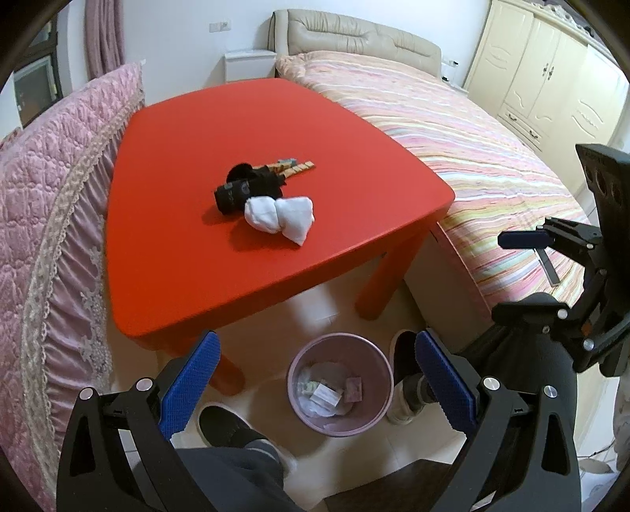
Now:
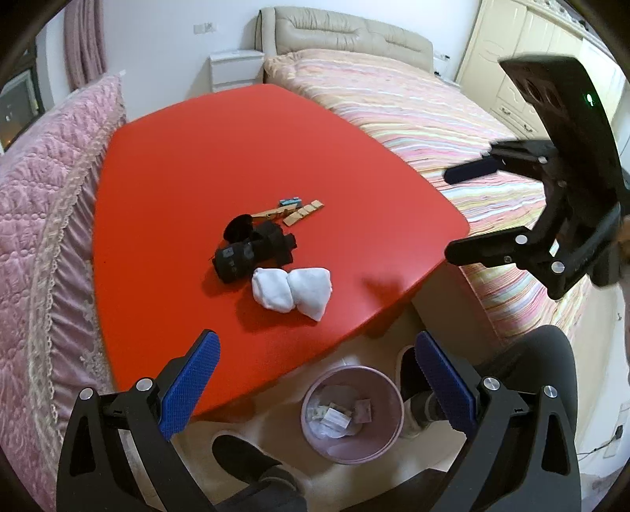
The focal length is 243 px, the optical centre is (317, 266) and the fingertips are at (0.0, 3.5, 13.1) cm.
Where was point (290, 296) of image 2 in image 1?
[275, 215]
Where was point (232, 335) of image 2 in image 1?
[222, 254]
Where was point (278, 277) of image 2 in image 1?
[267, 201]
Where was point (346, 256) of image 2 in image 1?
[332, 202]
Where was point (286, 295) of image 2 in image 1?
[272, 213]
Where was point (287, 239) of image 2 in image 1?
[279, 178]
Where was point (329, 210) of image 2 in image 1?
[322, 170]
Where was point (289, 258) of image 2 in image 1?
[279, 193]
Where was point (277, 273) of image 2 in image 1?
[266, 199]
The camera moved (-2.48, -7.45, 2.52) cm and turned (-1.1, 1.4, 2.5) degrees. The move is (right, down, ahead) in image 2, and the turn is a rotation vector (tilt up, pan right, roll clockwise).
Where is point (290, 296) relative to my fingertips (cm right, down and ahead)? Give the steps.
Same point in image 1: (275, 215)
Lens distortion: small
With the camera's turn undone = (275, 215) rotated by (1.1, -1.4, -2.5) degrees = (266, 212)
Parallax in y = 212 − 296 = -84 px
Pixels from centre = 212 − 266 = -54 px
Depth = (focal length × move down − pixels from centre × move ahead) / parallax = (243 × (-7.45) − (-54) × 2.52) / (-84) = (-1810.35 − (-136.08)) / (-84) = -1674.27 / (-84) = 19.9 cm
Right of the camera = (x − centre x) × depth / focal length = (290 − 317) × 19.9 / 243 = -2.2 cm
Down from the camera = (y − centre y) × depth / focal length = (296 − 266) × 19.9 / 243 = 2.5 cm
Offset = (right, down, depth) − fingertips = (-2.2, 2.5, 19.9) − (0.0, 3.5, 13.1) = (-2.2, -1.0, 6.8) cm
Would the fingertips close on that exact spot? no
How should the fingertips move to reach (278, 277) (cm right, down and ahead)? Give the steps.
Same point in image 1: (267, 201)
Lens distortion: small
With the camera's turn undone = (267, 201) rotated by (1.1, -1.4, -2.5) degrees = (258, 198)
Parallax in y = 198 − 277 = -79 px
Pixels from centre = 198 − 266 = -68 px
Depth = (focal length × move down − pixels from centre × move ahead) / parallax = (243 × (-7.45) − (-68) × 2.52) / (-79) = (-1810.35 − (-171.36)) / (-79) = -1638.99 / (-79) = 20.7 cm
Right of the camera = (x − centre x) × depth / focal length = (278 − 317) × 20.7 / 243 = -3.3 cm
Down from the camera = (y − centre y) × depth / focal length = (277 − 266) × 20.7 / 243 = 0.9 cm
Offset = (right, down, depth) − fingertips = (-3.3, 0.9, 20.7) − (0.0, 3.5, 13.1) = (-3.3, -2.6, 7.6) cm
Would the fingertips close on that exact spot? no
